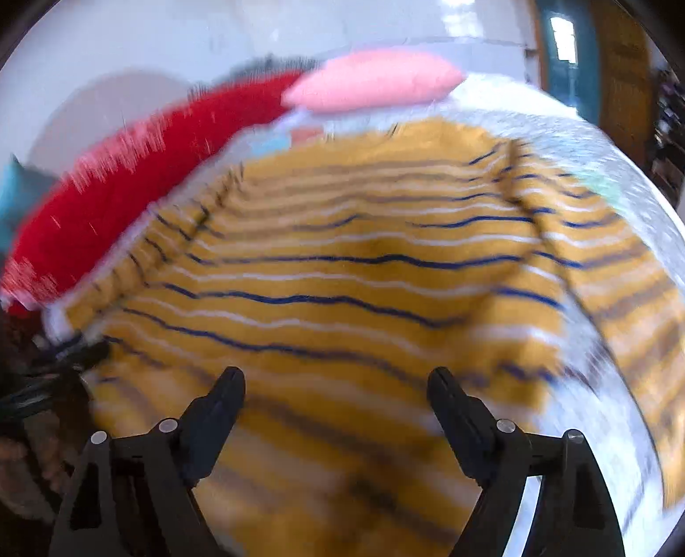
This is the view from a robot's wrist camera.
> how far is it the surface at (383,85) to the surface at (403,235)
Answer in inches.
18.5
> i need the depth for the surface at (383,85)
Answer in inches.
18.4
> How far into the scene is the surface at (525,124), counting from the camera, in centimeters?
34.2
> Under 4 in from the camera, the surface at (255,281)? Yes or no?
no
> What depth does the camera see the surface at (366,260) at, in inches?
7.4
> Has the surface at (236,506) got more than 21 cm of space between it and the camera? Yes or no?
no
